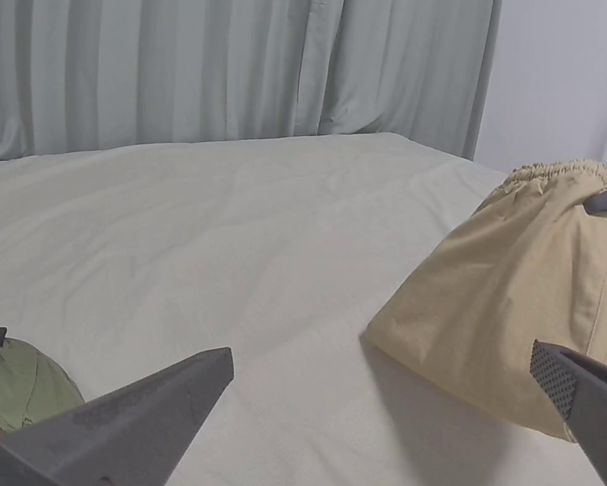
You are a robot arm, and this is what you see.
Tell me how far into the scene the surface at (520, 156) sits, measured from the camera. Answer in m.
It's about 1.771m away.

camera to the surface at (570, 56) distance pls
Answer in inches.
Roughly 51.5in from the viewpoint.

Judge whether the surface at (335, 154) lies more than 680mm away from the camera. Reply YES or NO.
YES

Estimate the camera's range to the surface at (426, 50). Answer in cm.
The depth is 142.1cm.

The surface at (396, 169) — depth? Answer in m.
The depth is 0.992m.

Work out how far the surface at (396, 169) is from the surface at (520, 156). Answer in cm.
About 140.9cm.

